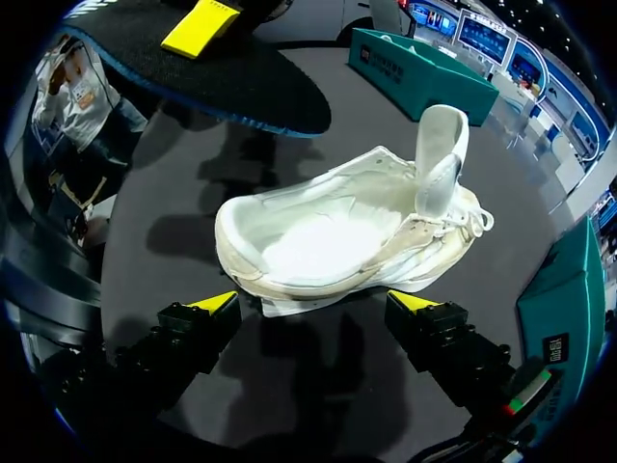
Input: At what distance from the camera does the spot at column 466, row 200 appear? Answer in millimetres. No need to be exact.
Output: 172 mm
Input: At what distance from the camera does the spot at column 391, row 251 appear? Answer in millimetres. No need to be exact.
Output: 116 mm
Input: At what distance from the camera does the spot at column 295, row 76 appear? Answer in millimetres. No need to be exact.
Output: 113 mm
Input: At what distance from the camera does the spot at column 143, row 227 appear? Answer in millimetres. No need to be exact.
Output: 228 mm
